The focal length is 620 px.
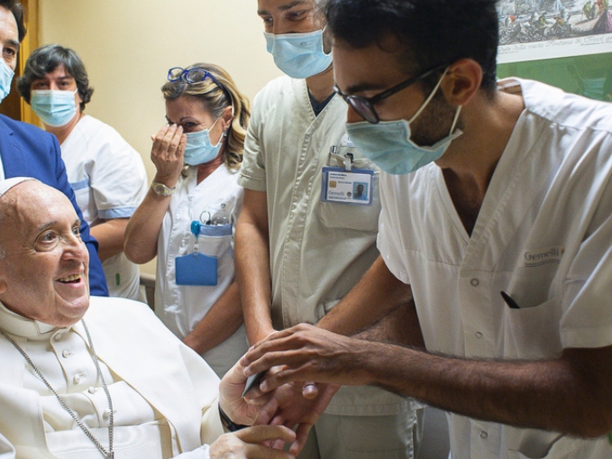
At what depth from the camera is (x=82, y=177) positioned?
2.78 m

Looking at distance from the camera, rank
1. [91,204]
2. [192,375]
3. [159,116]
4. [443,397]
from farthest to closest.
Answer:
[159,116], [91,204], [192,375], [443,397]

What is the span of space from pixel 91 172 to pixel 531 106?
6.92ft

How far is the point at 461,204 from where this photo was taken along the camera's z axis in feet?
4.53

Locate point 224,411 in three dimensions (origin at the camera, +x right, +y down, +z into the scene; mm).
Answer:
(-201, 449, 1541)

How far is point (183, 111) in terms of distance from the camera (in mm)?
2383

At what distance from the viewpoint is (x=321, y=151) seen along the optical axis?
1.79 metres

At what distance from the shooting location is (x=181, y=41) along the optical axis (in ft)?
10.4

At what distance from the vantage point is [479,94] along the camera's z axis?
4.00 ft

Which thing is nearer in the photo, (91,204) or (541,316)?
(541,316)

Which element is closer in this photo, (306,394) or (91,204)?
(306,394)

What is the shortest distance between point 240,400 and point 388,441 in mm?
480

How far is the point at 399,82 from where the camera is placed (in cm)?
117

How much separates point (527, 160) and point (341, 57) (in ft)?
1.34

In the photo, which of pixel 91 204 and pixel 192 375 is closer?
pixel 192 375

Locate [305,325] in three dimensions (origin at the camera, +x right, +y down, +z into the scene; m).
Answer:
(0.00, 0.20, 1.27)

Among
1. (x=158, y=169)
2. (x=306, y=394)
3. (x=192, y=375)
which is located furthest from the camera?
(x=158, y=169)

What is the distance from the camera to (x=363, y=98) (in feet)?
3.96

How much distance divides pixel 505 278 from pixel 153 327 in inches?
40.2

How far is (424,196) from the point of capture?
4.71 ft

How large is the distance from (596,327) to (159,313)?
1648mm

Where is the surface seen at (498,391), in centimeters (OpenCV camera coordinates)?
(33, 28, 109)

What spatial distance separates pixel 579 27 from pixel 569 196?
899mm
